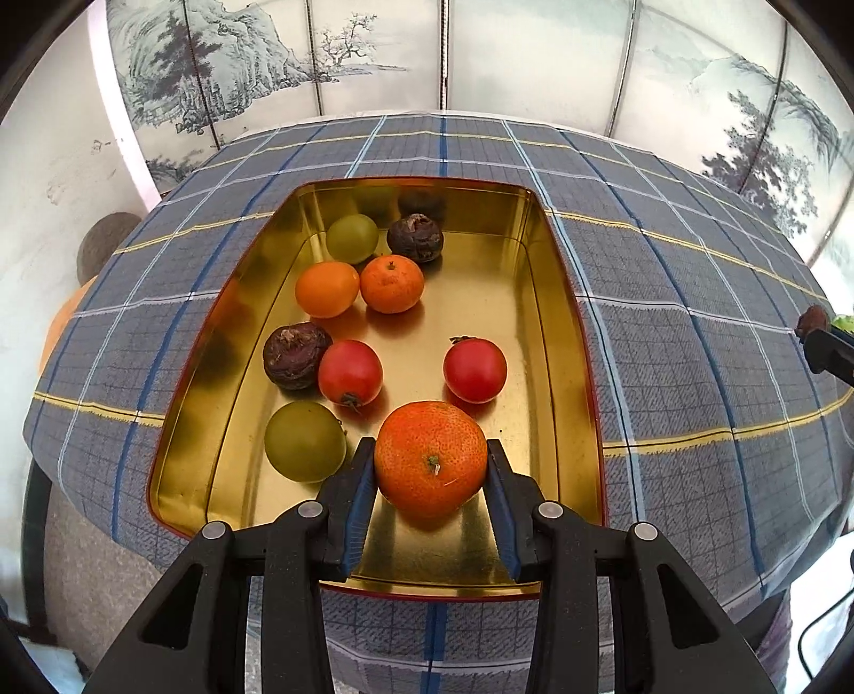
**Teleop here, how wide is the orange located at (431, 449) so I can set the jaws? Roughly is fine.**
4 cm, roughly.

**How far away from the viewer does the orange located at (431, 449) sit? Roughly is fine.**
Approximately 10 cm.

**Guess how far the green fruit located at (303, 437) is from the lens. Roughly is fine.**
About 13 cm.

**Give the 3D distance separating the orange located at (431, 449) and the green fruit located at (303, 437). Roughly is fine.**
Somewhere around 6 cm.

